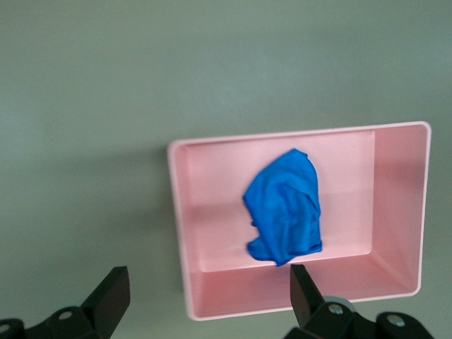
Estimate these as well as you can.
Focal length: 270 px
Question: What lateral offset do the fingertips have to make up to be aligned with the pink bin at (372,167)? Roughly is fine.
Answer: right by 10 inches

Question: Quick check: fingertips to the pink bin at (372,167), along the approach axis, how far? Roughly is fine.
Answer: ~11 inches

